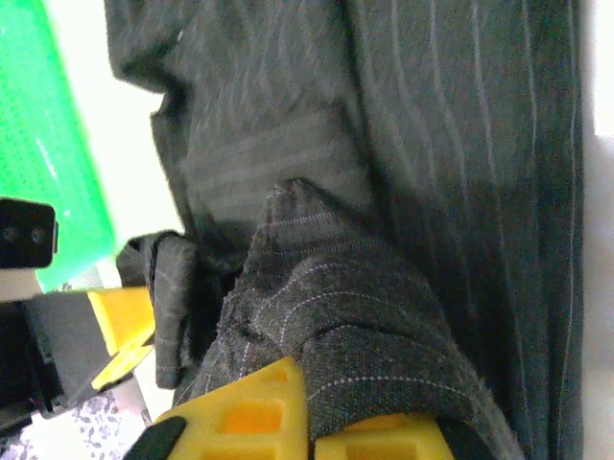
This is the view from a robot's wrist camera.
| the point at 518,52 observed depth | 101 millimeters |
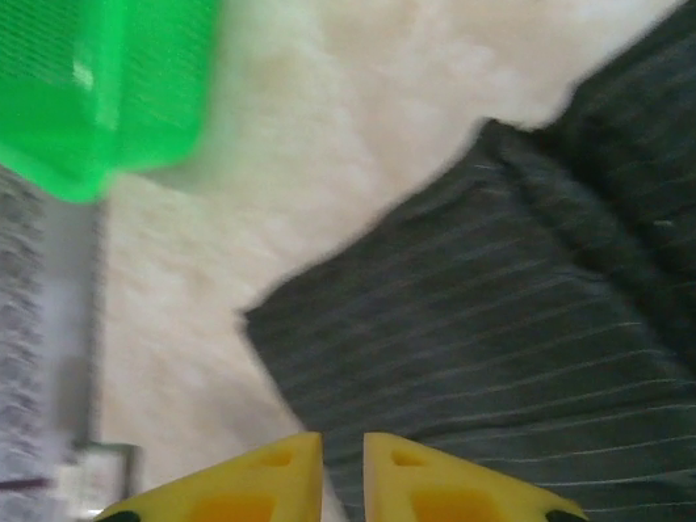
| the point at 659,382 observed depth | 190 millimeters |
